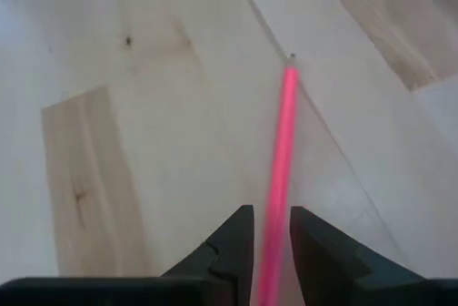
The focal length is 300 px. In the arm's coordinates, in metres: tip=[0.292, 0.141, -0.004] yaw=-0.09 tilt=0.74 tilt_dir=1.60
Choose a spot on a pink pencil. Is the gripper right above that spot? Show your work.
Pink pencil: pixel (279, 164)
Where the gripper would land: (273, 223)
Gap right in the image ~ 0.004 m
Gap up in the image ~ 0.026 m
Image right, in the arm's axes = (cos(yaw), sin(yaw)) = (cos(-0.09), sin(-0.09)) = (0.996, -0.090)
Image up, in the arm's axes = (-sin(yaw), cos(yaw)) = (0.090, 0.996)
Move = gap right * image right + gap up * image up = 0.004 * (0.996, -0.090) + 0.026 * (0.090, 0.996) = (0.006, 0.026) m
Target = tip + move = (0.292, 0.141) + (0.006, 0.026) = (0.298, 0.167) m
Length of the move = sqrt(0.006**2 + 0.026**2) = 0.027 m
Lined up (within 0.02 m)? 0.027 >= 0.02, so no
